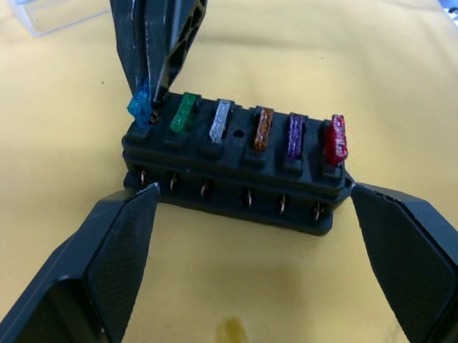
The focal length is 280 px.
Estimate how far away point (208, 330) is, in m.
0.10
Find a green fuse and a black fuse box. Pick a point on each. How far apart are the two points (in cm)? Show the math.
Green fuse: at (182, 118), depth ≈ 11.2 cm
Black fuse box: at (227, 179), depth ≈ 11.4 cm
Gap in the image plane ≈ 3.0 cm
Depth gap = 11.4 - 11.2 = 0.2 cm
Straight-line distance = √(gap in the image plane² + depth gap²) = √(3.0² + 0.2²) = 3.0 cm
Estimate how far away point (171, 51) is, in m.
0.10
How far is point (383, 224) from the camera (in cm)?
8.0
